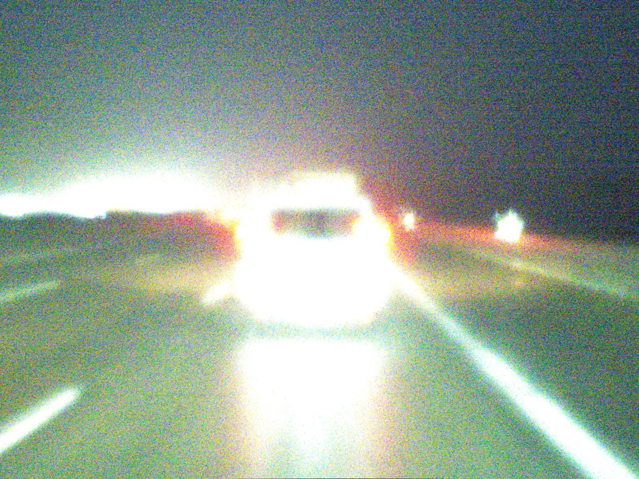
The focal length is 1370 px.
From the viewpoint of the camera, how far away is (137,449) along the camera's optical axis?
30.0 feet

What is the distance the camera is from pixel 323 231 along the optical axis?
15.8 m

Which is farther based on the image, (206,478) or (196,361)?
(196,361)

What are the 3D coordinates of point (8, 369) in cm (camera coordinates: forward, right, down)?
(1350, -306, 128)

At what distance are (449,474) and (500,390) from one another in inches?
163

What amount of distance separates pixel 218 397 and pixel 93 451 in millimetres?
2741

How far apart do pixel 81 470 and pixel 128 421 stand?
2034 mm

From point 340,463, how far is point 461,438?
126 cm

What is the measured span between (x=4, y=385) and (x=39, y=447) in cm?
319

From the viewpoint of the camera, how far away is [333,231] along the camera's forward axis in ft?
51.7

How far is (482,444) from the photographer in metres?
9.30

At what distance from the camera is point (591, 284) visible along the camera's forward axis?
92.1 feet

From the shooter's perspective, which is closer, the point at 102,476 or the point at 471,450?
the point at 102,476

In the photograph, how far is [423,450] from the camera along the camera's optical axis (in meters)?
9.04

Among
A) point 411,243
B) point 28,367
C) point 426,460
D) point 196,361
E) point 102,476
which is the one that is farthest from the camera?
point 411,243

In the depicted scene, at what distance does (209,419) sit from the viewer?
34.2ft

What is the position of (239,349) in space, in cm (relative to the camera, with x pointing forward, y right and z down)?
(1557, -91, 125)

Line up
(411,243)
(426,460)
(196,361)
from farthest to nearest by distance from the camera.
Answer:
(411,243) → (196,361) → (426,460)

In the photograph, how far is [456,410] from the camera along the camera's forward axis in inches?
426

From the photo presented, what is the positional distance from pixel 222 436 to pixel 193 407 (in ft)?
5.07

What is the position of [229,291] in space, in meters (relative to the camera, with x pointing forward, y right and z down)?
(15.61, -1.03, 0.59)

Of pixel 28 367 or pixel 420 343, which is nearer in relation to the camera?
pixel 28 367

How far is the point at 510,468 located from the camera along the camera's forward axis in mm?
8486
